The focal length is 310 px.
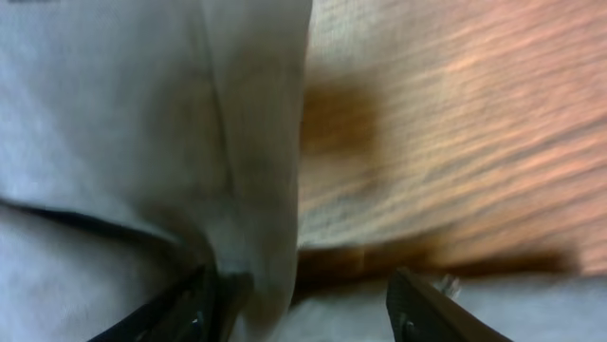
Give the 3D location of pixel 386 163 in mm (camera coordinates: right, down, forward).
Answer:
(32, -2, 117)

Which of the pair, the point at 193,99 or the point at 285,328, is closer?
the point at 193,99

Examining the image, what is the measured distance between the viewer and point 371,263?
127 millimetres

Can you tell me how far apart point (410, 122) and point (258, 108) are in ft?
0.18

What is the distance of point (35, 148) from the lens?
11.2 cm

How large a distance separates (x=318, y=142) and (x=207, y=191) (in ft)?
0.15

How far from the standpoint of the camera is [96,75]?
0.11m

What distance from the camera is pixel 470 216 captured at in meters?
0.12

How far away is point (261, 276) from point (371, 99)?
3.14 inches

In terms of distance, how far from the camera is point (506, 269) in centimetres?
12.5

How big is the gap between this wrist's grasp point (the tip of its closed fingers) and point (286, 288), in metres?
0.03

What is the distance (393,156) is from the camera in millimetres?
116

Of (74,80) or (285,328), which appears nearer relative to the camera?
(74,80)

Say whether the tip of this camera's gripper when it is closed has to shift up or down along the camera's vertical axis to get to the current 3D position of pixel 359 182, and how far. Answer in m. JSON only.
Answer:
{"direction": "up", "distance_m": 0.030}

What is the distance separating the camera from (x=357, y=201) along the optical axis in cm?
12.1

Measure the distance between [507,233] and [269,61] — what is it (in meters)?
0.11

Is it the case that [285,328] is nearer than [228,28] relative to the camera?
No

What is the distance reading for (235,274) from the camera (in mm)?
122

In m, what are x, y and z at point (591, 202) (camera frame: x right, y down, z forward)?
(0.111, 0.013, 0.117)

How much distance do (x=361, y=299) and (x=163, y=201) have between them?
8.8cm

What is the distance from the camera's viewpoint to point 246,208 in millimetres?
117

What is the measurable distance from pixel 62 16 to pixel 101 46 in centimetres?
1.4

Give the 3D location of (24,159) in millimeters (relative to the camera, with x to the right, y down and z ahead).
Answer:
(-102, -4, 112)

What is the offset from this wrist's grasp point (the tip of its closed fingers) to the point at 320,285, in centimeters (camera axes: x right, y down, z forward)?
(0.8, 1.4, 3.6)

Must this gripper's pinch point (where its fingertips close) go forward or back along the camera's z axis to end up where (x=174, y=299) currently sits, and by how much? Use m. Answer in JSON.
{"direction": "back", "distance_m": 0.025}
